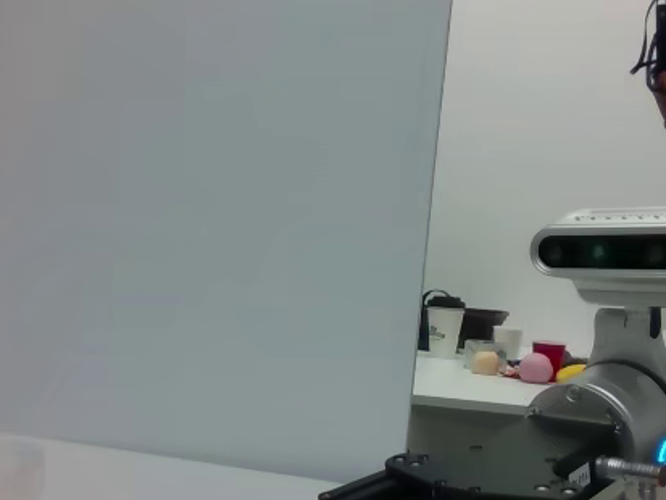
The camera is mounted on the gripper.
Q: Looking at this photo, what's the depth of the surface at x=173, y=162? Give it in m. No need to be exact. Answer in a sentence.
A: Relative to the camera, the surface at x=173, y=162 sits at a depth of 0.81m.
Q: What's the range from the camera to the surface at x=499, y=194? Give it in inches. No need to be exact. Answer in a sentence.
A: Relative to the camera, the surface at x=499, y=194 sits at a depth of 86in.
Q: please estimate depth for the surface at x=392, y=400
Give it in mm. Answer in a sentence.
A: The depth of the surface at x=392, y=400 is 788mm.
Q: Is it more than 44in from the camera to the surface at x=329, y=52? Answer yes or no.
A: No.
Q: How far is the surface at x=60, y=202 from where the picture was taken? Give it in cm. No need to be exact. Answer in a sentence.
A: The z-distance from the camera to the surface at x=60, y=202 is 82cm.
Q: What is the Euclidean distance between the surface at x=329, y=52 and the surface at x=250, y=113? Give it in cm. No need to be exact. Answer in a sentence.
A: The direct distance between the surface at x=329, y=52 and the surface at x=250, y=113 works out to 8cm.
